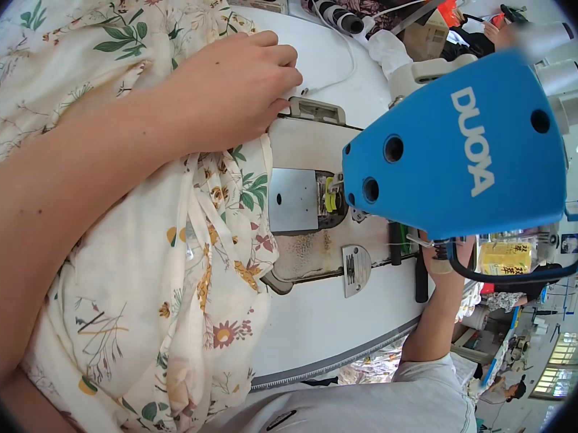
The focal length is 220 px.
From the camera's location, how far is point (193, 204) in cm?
15.2

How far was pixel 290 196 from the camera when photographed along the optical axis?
225mm

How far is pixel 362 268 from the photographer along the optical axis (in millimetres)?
256

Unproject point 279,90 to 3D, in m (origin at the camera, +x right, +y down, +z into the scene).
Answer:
(-0.007, -0.098, 0.154)

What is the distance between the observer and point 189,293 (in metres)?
0.129

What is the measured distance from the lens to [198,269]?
141 millimetres

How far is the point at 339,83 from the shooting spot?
10.20 inches

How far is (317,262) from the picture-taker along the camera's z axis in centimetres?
23.5

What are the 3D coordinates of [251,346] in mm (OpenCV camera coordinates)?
(-29, 104, 153)

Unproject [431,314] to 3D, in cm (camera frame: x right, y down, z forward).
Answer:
(22.6, 15.7, 27.5)

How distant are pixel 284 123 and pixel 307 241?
128 mm

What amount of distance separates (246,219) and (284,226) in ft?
0.149

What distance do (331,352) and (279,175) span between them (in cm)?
22.4

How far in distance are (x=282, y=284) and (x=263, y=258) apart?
41mm

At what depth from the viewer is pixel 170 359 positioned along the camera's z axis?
4.12 inches

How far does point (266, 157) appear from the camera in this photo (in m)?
0.213
